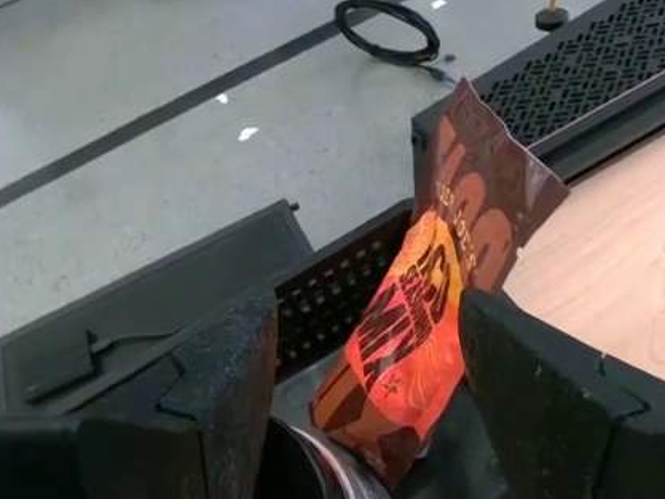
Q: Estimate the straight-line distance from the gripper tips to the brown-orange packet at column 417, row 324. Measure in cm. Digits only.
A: 5.2
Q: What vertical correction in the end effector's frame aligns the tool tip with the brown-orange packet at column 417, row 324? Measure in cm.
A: down: 2.8
